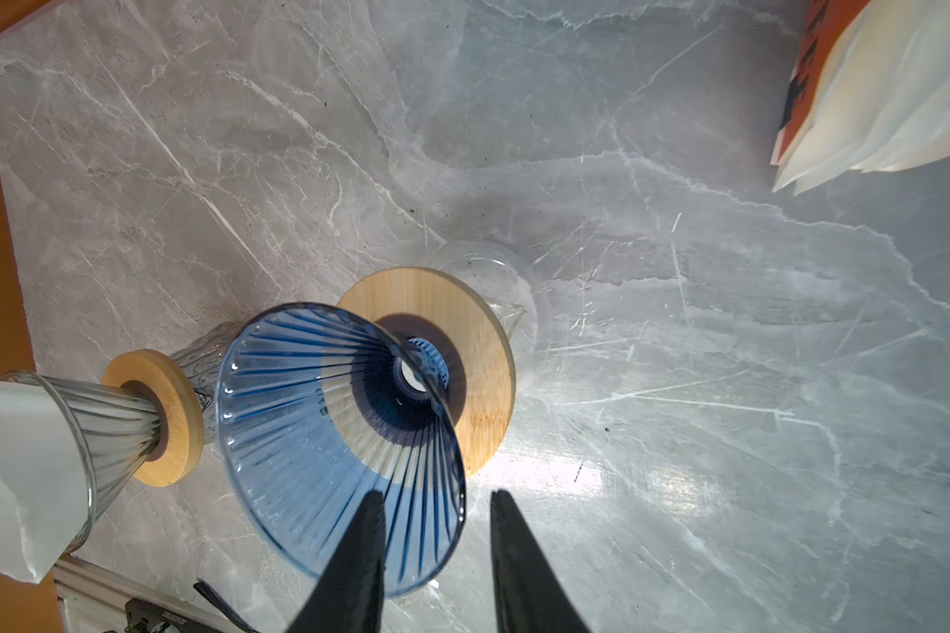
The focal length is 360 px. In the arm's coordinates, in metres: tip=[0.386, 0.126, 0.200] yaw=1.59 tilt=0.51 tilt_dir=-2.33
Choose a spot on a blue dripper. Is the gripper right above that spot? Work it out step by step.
Blue dripper: at (333, 438)
Going straight down, the gripper lands at: (458, 477)
Offset right in the image ≈ -0.068 m
Offset up in the image ≈ -0.013 m, after correcting for the viewing angle (in raw pixels, the point is above the landing spot)
Image right, in the arm's axes = (cos(yaw), sin(yaw)) = (cos(1.59), sin(1.59)) = (-0.019, 1.000)
Image up, in the arm's axes = (-sin(yaw), cos(yaw)) = (-1.000, -0.019)
Move = offset right × image right + offset up × image up = -0.068 × (-0.019, 1.000) + (-0.013) × (-1.000, -0.019) = (0.014, -0.068) m
Target = tip + move = (0.386, 0.126) + (0.014, -0.068) = (0.400, 0.058) m
Distance to move = √(0.014² + (-0.068)²) = 0.069 m
Lined up (within 0.02 m)? 0.069 ≥ 0.02, so no
